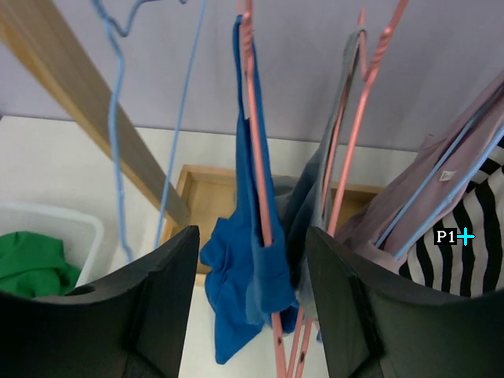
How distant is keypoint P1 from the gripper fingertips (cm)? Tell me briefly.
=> Roughly 37.9 cm.
